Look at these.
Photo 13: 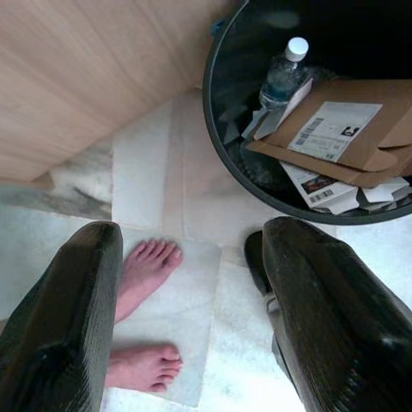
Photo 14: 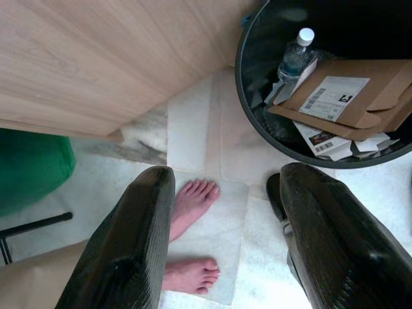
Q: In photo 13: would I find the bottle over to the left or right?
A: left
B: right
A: B: right
